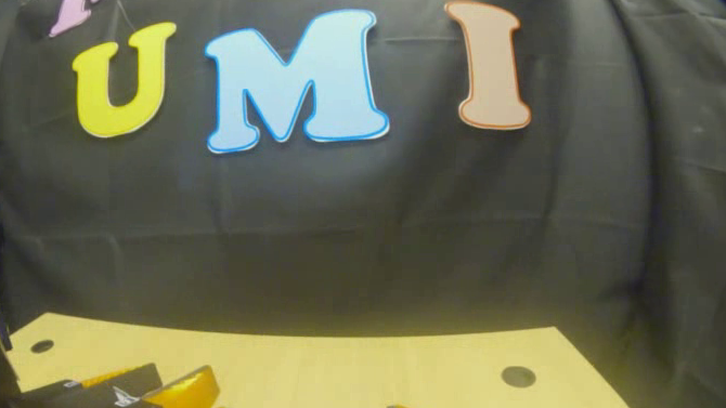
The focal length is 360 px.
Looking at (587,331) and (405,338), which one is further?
(587,331)

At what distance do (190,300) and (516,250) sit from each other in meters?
0.68

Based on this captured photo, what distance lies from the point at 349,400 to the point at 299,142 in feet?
1.59

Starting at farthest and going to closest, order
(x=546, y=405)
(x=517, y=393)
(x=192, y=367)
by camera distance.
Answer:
(x=192, y=367) → (x=517, y=393) → (x=546, y=405)

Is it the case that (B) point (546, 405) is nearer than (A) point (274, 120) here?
Yes

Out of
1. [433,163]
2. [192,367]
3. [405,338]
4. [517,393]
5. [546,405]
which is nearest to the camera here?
[546,405]

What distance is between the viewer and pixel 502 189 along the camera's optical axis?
59.0cm

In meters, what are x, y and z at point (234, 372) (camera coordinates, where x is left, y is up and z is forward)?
(0.181, -0.271, 0.417)

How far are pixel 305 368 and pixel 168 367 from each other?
0.707 ft

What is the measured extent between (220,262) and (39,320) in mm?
488

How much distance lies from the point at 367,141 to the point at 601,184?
462mm

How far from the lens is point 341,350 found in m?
0.49

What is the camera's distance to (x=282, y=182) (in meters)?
0.63

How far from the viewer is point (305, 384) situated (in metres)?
0.40

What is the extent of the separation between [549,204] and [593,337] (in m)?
0.36

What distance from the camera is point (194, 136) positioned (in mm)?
638

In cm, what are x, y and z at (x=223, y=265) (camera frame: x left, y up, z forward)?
(28.1, -13.6, 65.3)

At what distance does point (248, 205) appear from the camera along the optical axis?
63.7 cm

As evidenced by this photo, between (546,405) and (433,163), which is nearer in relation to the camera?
(546,405)

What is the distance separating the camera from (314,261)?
0.64m

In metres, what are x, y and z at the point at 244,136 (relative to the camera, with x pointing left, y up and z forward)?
(0.220, 0.152, 0.628)

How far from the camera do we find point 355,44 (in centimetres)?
57.6

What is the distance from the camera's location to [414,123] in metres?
0.58
